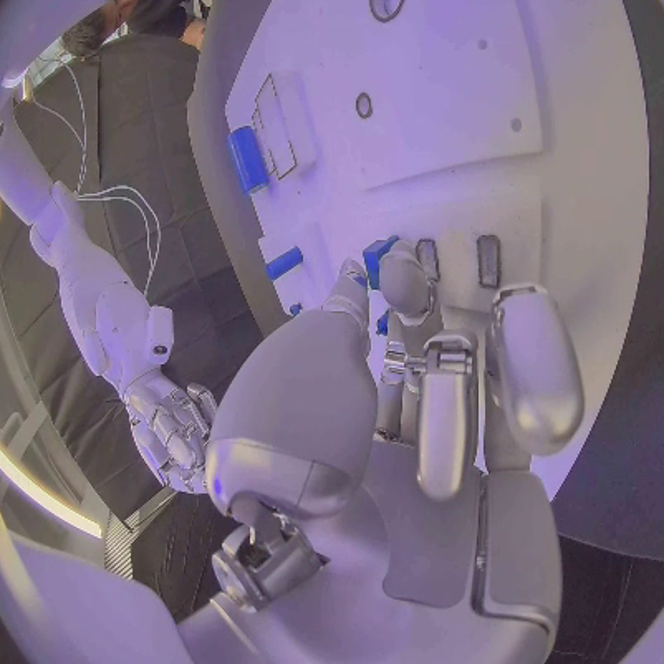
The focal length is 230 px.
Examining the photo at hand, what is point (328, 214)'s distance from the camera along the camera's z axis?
181mm

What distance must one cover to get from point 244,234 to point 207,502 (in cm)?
98.7

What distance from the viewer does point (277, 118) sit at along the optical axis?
0.145 m

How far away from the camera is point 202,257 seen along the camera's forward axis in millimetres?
936

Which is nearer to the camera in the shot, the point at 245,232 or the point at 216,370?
the point at 245,232

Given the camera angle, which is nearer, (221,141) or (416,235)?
(416,235)

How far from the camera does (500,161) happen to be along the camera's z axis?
2.69 inches

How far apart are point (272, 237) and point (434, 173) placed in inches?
8.70

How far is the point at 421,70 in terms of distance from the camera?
6.8 cm

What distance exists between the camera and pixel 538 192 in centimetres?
6.1

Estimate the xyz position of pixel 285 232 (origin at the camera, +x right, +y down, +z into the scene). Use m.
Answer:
(-0.053, -0.088, 0.238)

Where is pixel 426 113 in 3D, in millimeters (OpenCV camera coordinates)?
(42, -83, 78)

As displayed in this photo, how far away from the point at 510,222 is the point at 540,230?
0.014 m

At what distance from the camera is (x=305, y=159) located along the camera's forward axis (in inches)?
6.03

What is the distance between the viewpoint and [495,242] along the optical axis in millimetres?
83

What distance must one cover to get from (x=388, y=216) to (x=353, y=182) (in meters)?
0.033

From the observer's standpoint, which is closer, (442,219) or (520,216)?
(520,216)
